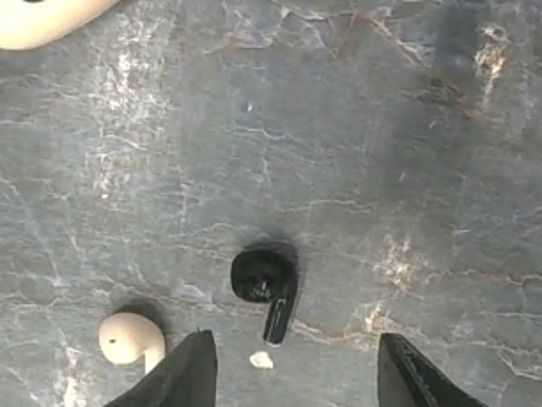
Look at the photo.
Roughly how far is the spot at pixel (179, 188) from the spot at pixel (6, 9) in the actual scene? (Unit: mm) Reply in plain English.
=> The Euclidean distance from the spot at pixel (179, 188) to the spot at pixel (6, 9) measures 61 mm.
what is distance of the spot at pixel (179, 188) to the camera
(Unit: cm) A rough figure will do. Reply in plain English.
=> The estimated depth of the spot at pixel (179, 188) from the camera is 19 cm.
